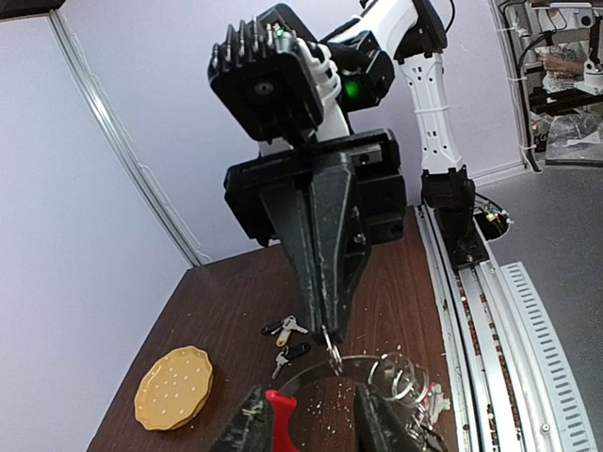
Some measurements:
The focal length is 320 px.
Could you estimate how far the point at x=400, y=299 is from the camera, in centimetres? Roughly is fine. approximately 51 centimetres
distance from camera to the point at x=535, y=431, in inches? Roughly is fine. approximately 10 inches
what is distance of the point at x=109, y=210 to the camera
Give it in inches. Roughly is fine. approximately 29 inches
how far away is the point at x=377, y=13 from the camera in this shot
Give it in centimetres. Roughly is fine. approximately 30 centimetres
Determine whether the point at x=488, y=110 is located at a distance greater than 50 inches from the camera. no
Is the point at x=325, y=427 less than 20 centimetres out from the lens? no
